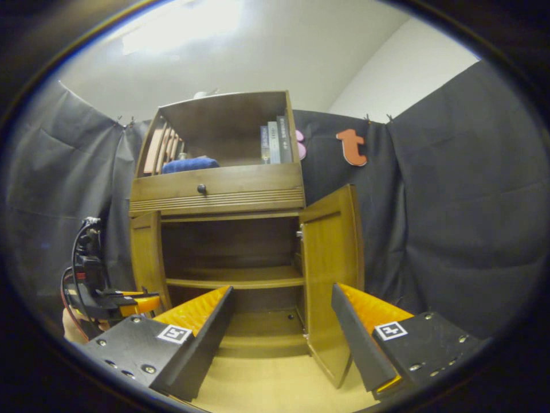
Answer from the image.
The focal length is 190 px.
Point to the wooden shoe cabinet, then give the depth in centimeters.
Answer:
217,195, 48.2 cm
How far away does the point at 241,78 sit from the point where this was shot in centimeters? Leave out the unit.
Answer:
166.0
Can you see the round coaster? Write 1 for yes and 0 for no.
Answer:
0
